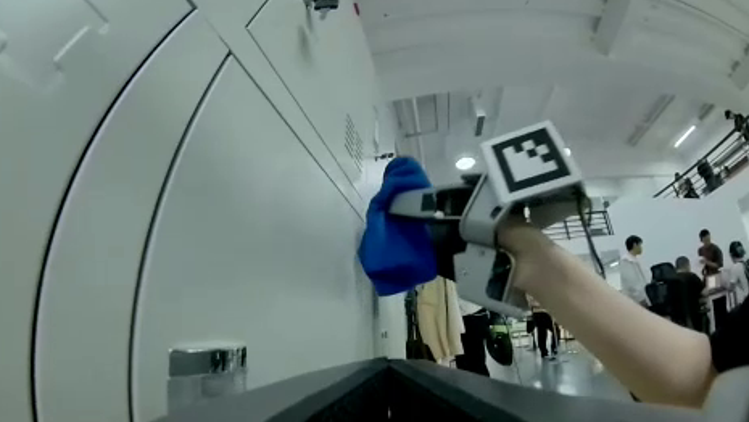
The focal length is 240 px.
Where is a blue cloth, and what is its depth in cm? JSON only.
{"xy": [397, 253], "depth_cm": 24.6}
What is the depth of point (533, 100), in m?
3.627
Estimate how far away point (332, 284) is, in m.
0.216
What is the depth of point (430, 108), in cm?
420.1
